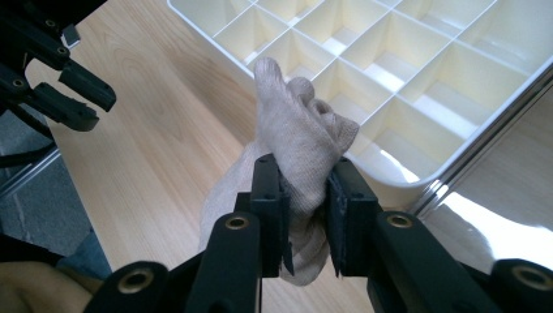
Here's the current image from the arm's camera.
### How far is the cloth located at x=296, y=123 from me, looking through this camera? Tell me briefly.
Relative to the camera, the cloth located at x=296, y=123 sits at a depth of 8.9 centimeters.

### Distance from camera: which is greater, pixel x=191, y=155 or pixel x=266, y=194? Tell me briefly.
Checking pixel x=191, y=155 against pixel x=266, y=194, the farther from the camera turns out to be pixel x=191, y=155.

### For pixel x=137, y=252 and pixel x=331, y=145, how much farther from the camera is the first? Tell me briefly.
The depth of pixel x=137, y=252 exceeds that of pixel x=331, y=145 by 17.2 centimeters.

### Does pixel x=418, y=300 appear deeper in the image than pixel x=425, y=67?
No

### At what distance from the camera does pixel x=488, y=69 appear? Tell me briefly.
From the viewpoint of this photo, pixel x=488, y=69 is 20.5 centimeters away.

